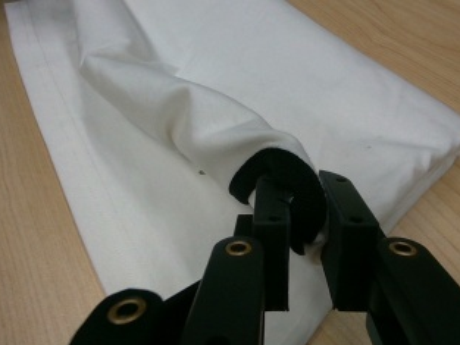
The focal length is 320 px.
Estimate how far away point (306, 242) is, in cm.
9.0
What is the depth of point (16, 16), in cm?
28.0
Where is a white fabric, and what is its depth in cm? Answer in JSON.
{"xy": [190, 60], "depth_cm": 20.7}
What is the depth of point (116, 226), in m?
0.157
